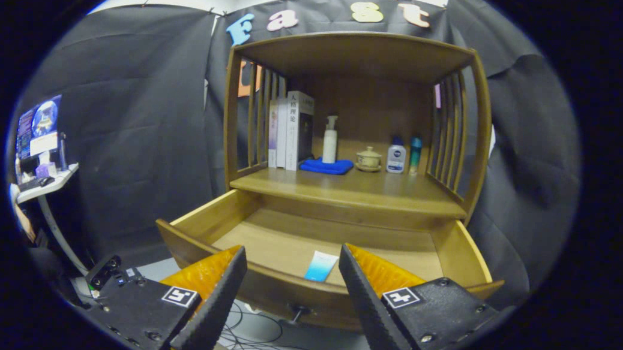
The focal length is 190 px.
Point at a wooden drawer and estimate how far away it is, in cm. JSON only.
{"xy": [282, 228], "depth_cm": 45.3}
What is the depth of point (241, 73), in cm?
100.2
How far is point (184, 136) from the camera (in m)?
1.04
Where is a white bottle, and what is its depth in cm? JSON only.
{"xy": [397, 152], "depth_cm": 57.3}
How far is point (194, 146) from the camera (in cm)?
110.3
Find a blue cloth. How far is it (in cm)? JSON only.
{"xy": [314, 165], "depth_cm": 58.6}
